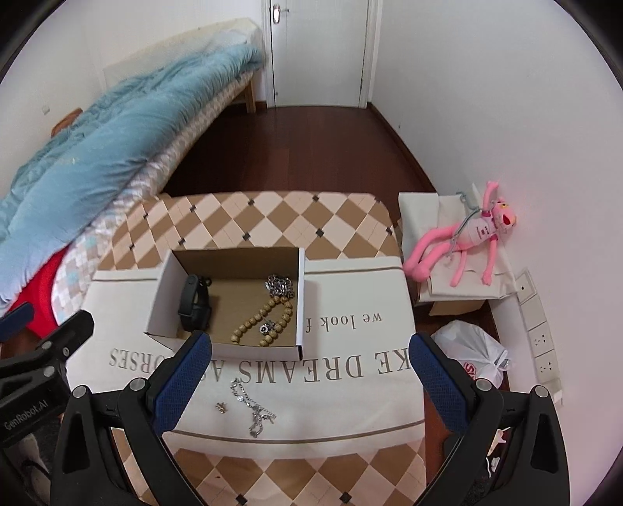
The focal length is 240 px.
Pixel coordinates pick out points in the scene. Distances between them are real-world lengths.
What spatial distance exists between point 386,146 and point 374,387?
1612 millimetres

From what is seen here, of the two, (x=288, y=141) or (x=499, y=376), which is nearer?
(x=499, y=376)

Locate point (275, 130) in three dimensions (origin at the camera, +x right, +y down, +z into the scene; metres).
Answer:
(-0.258, -1.001, 1.576)

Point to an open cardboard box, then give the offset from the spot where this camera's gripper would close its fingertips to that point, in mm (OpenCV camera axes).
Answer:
(164,296), offset (-185, 3, 132)

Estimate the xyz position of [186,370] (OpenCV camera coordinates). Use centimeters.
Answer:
(-4.8, 4.2, 7.9)

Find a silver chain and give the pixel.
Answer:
[253, 405]

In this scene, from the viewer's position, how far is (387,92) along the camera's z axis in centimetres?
142.7

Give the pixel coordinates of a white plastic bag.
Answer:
(473,352)

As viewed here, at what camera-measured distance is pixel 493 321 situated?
668 mm

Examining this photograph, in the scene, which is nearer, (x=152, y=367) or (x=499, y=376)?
(x=152, y=367)

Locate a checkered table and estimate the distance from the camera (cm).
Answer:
[273,218], 41.0 cm

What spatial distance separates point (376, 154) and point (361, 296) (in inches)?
53.40

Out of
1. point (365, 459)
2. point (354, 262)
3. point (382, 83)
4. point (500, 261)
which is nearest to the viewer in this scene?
point (365, 459)

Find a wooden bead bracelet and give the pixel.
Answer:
[263, 319]

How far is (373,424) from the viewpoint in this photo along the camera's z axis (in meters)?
0.230

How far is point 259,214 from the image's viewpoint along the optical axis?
16.34 inches

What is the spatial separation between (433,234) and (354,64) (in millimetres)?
1852

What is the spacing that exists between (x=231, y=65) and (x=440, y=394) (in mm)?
1526

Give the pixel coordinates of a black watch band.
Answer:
(194, 302)

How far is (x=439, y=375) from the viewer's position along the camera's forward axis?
7.6 cm

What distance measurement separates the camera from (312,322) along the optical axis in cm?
30.6

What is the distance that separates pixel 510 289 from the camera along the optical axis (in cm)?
57.0

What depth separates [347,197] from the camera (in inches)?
17.40
